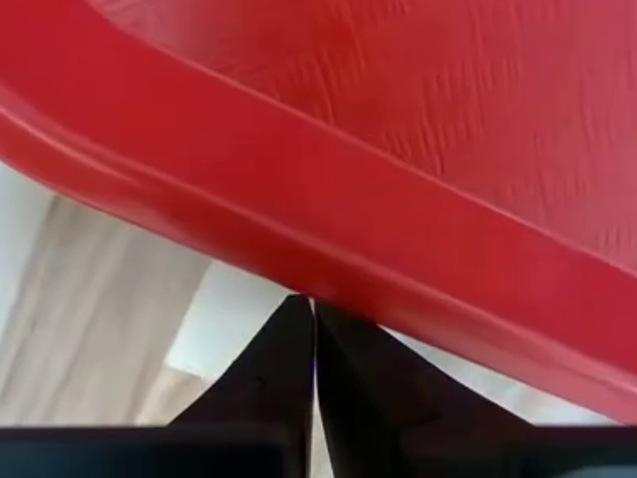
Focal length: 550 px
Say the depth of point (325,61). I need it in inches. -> ~3.8 in
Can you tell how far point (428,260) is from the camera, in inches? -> ~4.1 in
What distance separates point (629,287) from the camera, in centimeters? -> ~12.4 cm
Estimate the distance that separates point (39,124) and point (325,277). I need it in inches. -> ~2.1 in
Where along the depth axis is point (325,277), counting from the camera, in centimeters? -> ~9.7 cm
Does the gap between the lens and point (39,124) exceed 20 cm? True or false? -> False
